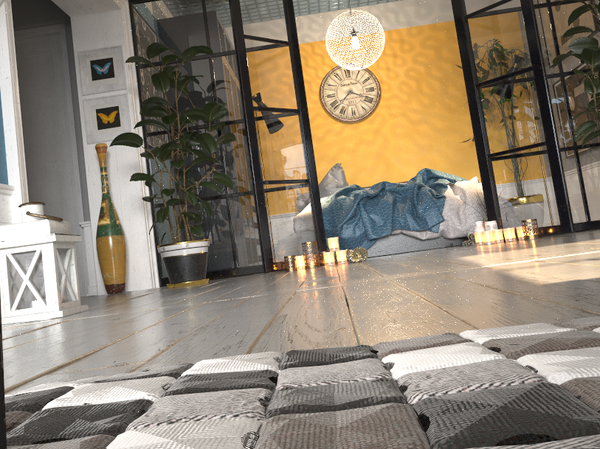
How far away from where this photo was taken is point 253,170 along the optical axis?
4.67 metres

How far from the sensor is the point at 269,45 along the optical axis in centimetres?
494

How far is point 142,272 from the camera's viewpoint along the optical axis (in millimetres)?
4995

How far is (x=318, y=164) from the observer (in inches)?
306

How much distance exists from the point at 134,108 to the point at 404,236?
2.47 m

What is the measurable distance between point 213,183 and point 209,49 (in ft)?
3.36

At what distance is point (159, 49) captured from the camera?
4814mm

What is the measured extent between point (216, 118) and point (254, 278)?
1376 mm

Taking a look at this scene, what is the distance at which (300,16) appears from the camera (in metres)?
7.85

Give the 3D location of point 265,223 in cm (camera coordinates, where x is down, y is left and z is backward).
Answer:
(-1, 25, -469)

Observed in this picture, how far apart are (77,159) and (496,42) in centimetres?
346

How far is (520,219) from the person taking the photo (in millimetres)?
4865

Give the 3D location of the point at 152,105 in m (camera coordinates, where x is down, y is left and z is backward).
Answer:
(-0.87, 1.09, -4.74)

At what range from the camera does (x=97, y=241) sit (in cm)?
474

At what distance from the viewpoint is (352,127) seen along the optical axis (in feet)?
25.5

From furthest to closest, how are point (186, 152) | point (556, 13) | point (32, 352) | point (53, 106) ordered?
point (53, 106) > point (556, 13) > point (186, 152) > point (32, 352)

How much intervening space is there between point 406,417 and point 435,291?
114cm

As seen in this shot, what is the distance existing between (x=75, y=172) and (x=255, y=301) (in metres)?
3.82

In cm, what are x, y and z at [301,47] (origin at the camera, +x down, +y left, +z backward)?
(-216, -2, -784)

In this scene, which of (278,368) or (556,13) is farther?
(556,13)

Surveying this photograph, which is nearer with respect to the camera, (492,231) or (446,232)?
(492,231)

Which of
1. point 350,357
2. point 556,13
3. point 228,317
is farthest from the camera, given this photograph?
point 556,13

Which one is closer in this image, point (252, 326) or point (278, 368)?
point (278, 368)
